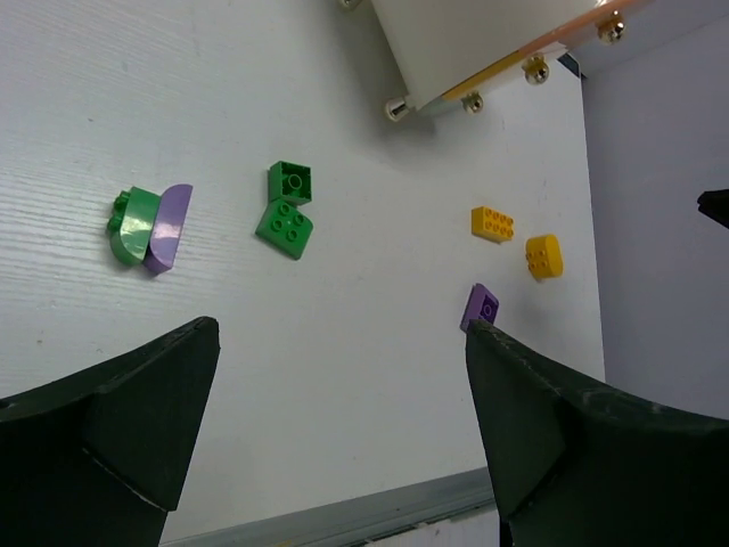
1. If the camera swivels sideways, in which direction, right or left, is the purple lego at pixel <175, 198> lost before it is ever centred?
right
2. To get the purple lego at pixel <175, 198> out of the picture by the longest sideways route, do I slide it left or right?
right
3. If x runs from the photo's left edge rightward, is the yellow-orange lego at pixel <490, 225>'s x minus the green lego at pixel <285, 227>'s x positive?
yes
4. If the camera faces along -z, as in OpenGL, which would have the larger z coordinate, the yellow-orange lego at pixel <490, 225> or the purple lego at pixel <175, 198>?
the purple lego
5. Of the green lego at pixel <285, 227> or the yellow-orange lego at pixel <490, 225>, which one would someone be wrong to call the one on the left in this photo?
the yellow-orange lego
